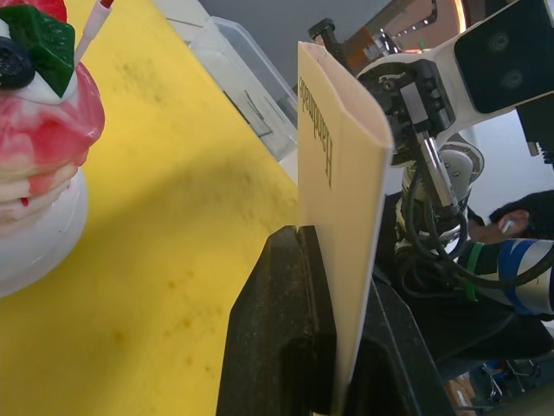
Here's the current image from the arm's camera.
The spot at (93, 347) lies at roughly 15cm from the camera.
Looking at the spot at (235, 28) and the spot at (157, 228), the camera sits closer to the spot at (157, 228).
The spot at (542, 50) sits 14cm from the camera.
